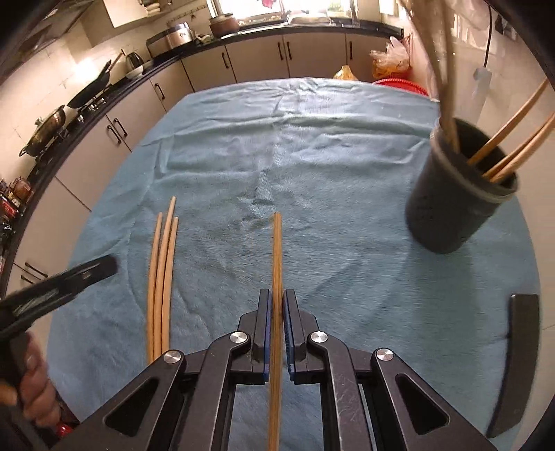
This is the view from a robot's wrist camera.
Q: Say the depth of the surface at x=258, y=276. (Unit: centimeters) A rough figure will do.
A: That's 18 centimeters.
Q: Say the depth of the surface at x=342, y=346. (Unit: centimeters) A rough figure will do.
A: That's 7 centimeters.
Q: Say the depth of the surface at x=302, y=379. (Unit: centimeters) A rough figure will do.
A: That's 7 centimeters.
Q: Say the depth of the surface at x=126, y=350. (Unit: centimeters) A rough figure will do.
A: That's 16 centimeters.
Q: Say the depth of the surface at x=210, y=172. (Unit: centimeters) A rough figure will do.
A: That's 25 centimeters.
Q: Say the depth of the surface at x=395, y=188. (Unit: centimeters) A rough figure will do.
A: That's 20 centimeters.
